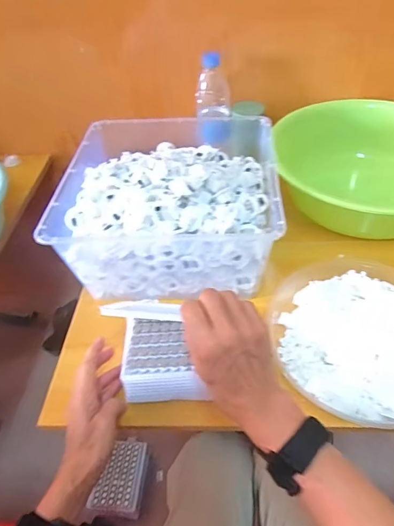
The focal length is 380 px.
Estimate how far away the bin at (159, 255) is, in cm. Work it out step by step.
Edge pixels: (35, 227), (286, 227)
True size ≈ 39.8 cm
Apparent size = 286 − 35 = 251 px
Distance = focal length × true size / apparent size = 380 × 39.8 / 251 = 60.3 cm
